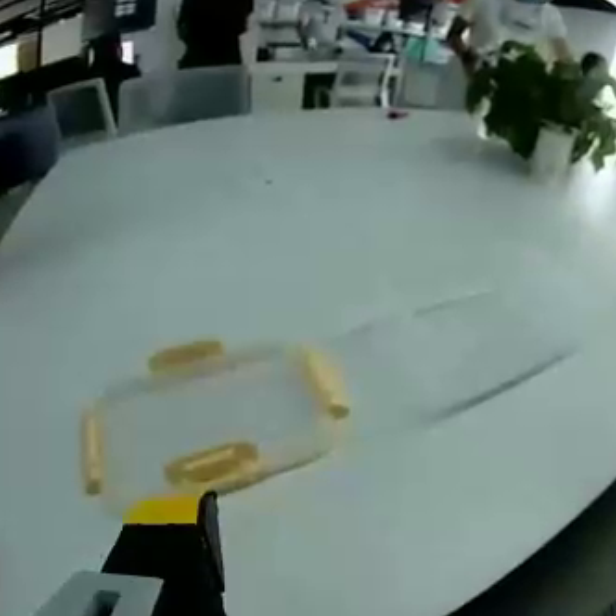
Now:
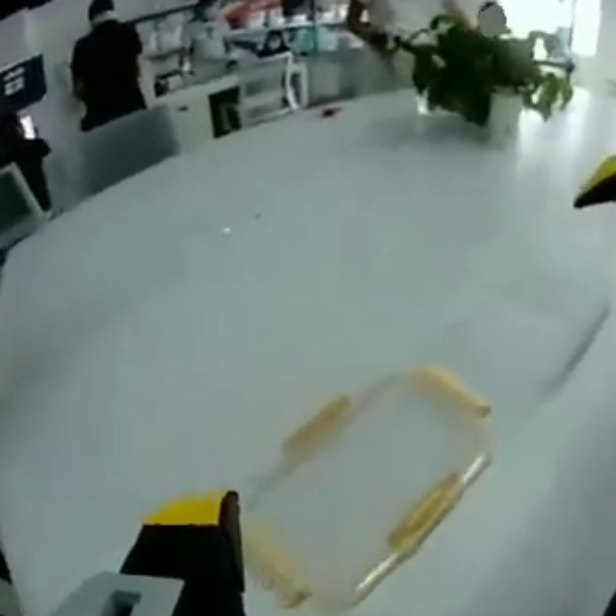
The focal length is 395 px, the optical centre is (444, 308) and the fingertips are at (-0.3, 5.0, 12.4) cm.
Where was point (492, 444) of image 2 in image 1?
[333, 444]
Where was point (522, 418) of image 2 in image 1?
[383, 432]
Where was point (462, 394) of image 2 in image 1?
[323, 387]
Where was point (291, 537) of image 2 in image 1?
[114, 439]
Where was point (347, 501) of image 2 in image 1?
[171, 432]
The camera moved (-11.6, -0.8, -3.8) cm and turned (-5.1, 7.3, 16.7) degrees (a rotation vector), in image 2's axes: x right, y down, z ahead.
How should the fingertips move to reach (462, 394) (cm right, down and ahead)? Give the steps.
In image 1: (323, 387)
Lens distortion: small
Corrected for the turn = (323, 387) rotated by (5.1, -7.3, -16.7) degrees = (293, 394)
Disparity in x = 293 - 462 = -169 px
Pixels from centre = 293 - 444 = -151 px
Depth = (focal length * move right - pixels from centre * move ahead) / disparity = (395 * (-11.6) - (-151) * (-3.8)) / (-169) = (-4582 - 573.8) / (-169) = -5155.8 / (-169) = 30.5 cm
Right of the camera = (x - centre x) * depth / focal length = (462 - 444) * 30.5 / 395 = 1.4 cm
Down from the camera = (y - centre y) * depth / focal length = (394 - 308) * 30.5 / 395 = 6.6 cm
Offset = (right, down, depth) - fingertips = (1.4, 6.6, 30.5) - (-0.3, 5.0, 12.4) = (1.7, 1.6, 18.1) cm
If I closed now, would that point be between the fingertips? no
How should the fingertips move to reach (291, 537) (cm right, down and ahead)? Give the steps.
In image 1: (114, 439)
Lens distortion: too large to triangulate
Estimated depth: about 21.2 cm
Right of the camera: about -10.0 cm
Down from the camera: about 15.0 cm
Offset = (right, down, depth) - fingertips = (-10.0, 15.0, 21.2) - (-0.3, 5.0, 12.4) = (-9.7, 10.0, 8.8) cm
If I closed now, would that point be between the fingertips? no
